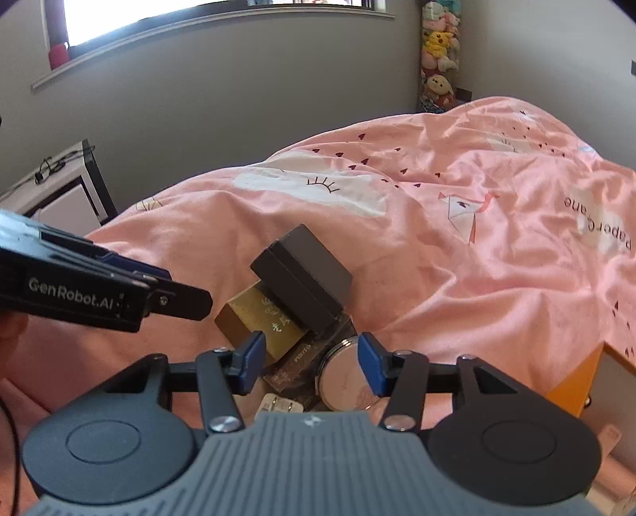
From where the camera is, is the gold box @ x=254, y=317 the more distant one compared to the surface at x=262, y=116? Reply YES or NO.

NO

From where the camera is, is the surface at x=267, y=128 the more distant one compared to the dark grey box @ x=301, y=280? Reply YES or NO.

YES

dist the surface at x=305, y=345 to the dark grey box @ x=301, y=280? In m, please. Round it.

0.06 m

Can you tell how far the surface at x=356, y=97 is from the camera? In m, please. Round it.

1.53 m

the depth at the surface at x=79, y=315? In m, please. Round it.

0.08 m

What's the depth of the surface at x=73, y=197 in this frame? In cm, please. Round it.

44 cm

